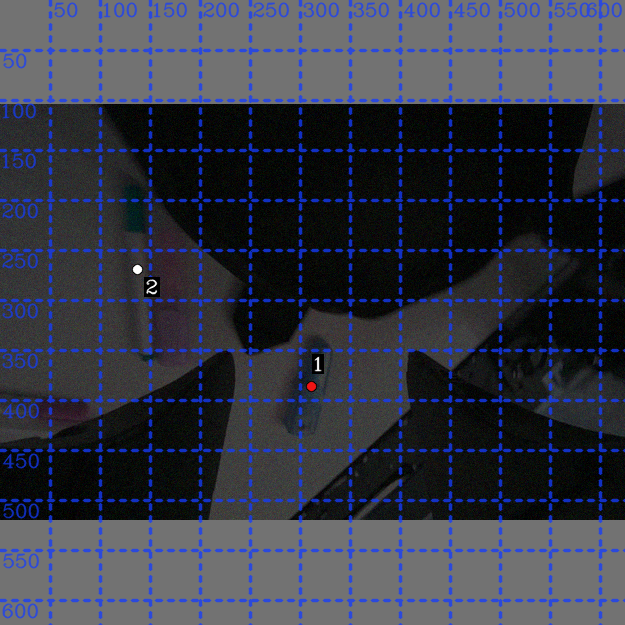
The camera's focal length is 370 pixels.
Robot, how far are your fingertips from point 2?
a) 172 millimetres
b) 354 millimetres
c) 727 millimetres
a
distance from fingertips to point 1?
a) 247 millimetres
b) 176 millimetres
b
